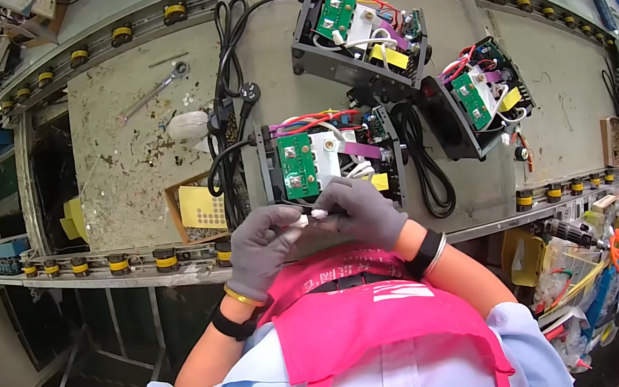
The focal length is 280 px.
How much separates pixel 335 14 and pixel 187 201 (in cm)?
45.9

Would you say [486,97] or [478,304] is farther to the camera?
[486,97]

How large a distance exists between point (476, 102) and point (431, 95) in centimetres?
8.4

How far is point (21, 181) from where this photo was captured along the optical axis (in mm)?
568

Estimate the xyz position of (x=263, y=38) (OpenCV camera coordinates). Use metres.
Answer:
(-0.080, -0.298, 0.483)

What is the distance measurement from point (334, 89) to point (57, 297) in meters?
1.612

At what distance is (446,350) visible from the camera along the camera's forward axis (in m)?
0.196

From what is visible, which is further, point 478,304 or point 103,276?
point 103,276

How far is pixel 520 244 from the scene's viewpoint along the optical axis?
0.680 meters

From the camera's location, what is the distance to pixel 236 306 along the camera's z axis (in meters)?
0.320

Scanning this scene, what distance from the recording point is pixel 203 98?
1.880 ft

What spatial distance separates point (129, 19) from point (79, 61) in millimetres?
169

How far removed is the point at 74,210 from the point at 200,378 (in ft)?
2.590

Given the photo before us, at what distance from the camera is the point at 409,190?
51.9 centimetres

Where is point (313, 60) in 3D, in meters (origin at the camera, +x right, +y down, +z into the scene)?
(0.013, -0.237, 0.467)

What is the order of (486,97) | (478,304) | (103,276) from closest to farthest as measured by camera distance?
(478,304) → (486,97) → (103,276)

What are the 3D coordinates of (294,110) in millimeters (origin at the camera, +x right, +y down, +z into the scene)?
(-26, -153, 507)

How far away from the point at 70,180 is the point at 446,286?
41.77 inches

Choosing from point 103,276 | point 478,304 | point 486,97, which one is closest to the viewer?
point 478,304

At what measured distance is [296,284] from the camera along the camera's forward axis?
0.406 metres

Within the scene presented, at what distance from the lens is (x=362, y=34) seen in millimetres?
403

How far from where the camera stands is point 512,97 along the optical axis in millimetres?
415
